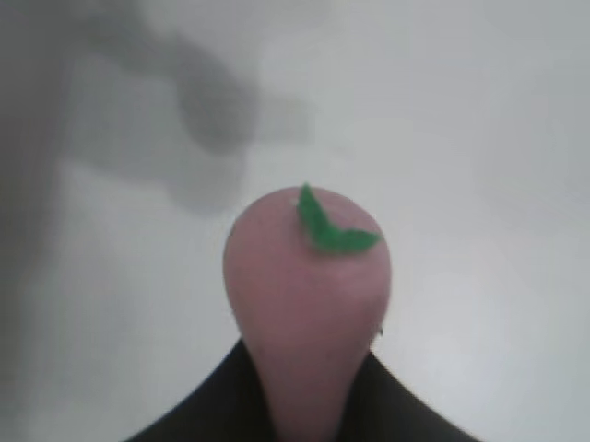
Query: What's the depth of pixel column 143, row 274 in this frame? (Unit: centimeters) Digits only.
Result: 27.8
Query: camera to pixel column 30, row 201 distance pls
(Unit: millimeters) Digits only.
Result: 275
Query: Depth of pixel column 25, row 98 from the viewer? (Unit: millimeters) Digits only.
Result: 269
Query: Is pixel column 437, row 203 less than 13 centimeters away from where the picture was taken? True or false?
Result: False.
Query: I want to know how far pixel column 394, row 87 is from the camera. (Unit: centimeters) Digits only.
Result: 26.7
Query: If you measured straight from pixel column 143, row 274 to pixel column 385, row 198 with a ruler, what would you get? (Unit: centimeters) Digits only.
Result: 14.8
